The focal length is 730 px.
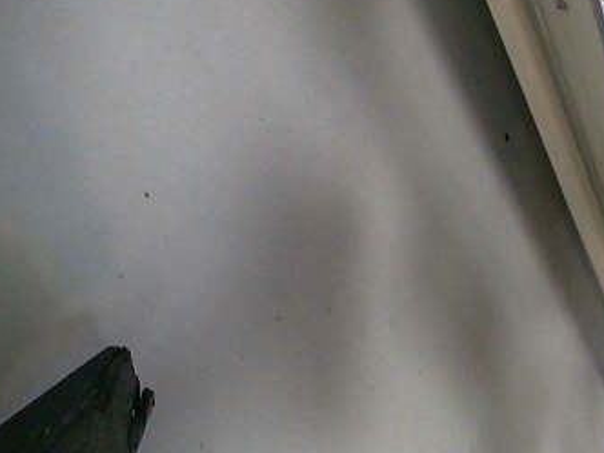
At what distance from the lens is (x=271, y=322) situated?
0.487 ft

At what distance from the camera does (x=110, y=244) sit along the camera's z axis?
0.380ft

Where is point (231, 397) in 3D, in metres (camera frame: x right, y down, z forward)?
(-0.013, 0.032, 0.137)

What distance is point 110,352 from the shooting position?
96 mm

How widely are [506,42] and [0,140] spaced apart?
139 mm

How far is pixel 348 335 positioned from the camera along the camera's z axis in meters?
0.172

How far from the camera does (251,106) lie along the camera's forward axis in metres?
0.148

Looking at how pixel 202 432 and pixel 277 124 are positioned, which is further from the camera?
pixel 277 124

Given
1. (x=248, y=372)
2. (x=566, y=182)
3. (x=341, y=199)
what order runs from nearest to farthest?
(x=248, y=372) → (x=341, y=199) → (x=566, y=182)

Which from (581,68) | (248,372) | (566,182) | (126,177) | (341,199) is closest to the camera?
(126,177)

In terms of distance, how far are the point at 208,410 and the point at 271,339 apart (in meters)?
0.022

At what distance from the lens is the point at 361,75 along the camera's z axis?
0.186 m

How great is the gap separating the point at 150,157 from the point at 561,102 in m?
0.133

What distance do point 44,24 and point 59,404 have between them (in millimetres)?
57

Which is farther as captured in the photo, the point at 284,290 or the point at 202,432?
the point at 284,290

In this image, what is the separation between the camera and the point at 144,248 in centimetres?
12.2

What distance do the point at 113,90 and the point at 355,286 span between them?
80mm

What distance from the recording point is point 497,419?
246 mm

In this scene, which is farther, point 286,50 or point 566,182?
point 566,182

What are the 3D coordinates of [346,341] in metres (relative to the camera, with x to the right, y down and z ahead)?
(0.011, 0.027, 0.171)

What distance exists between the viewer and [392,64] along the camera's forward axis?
7.92 inches

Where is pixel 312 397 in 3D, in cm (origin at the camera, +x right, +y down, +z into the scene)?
(0.2, 3.7, 15.8)

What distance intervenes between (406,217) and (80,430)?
0.432 feet
